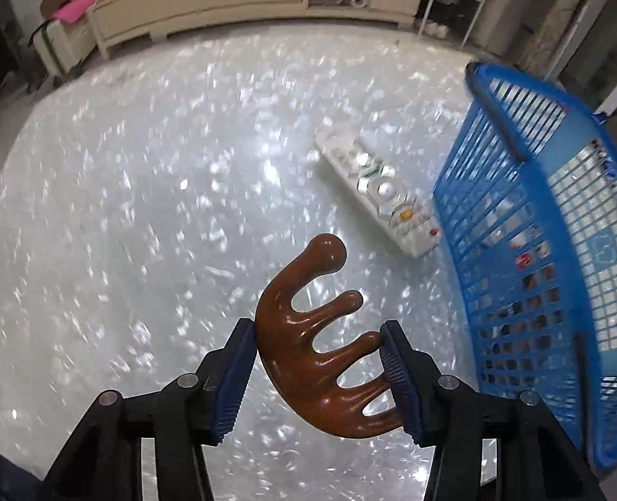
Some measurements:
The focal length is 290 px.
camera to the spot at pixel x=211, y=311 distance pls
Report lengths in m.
~0.221 m
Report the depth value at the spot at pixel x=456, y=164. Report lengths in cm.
~20.7 cm
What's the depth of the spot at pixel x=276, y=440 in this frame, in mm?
~187 mm
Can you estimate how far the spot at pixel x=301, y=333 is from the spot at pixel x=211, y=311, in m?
~0.127 m
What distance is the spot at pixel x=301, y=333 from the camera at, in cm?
~12.1 cm
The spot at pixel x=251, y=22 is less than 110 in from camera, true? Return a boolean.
True
